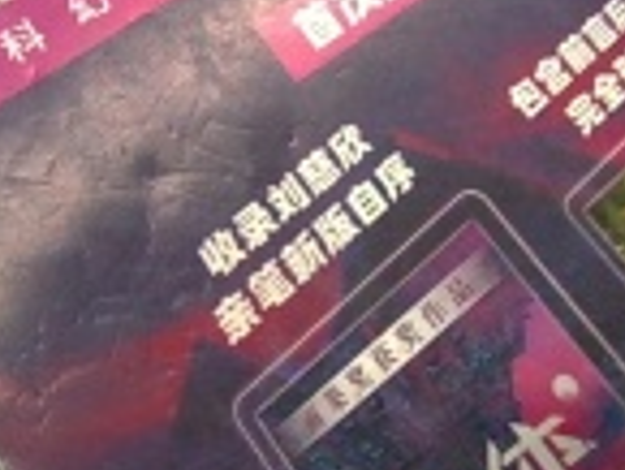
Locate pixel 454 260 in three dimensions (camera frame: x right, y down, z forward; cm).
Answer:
(2.1, 0.4, 14.3)

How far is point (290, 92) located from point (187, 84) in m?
0.015

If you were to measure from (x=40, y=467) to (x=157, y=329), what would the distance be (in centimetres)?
2.2

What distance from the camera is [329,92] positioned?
13.9cm

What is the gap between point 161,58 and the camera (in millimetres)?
131

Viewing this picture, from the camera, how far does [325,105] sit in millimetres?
137

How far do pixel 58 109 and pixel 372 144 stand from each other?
0.045m

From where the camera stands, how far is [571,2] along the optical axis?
17.1 centimetres

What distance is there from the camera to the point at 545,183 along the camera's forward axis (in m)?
0.152

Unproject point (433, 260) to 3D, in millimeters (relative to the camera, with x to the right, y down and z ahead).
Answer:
(17, 4, 141)

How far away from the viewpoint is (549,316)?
143 millimetres

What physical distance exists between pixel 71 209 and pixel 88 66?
2.4 cm

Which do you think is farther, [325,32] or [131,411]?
[325,32]

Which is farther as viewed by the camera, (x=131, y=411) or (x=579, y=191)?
(x=579, y=191)

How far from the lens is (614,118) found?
0.163 m

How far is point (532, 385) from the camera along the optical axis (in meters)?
0.138
